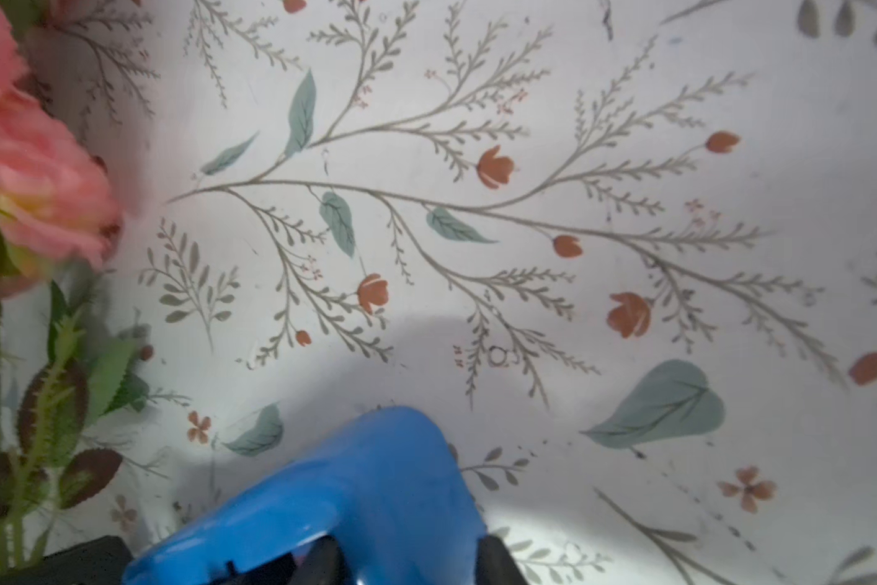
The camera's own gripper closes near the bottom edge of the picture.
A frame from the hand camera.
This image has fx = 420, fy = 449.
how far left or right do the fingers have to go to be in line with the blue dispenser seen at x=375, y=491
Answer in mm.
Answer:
Left 9 mm.
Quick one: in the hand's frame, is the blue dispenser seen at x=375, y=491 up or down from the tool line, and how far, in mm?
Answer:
Up 12 mm.
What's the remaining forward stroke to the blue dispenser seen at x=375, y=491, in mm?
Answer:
8 mm.
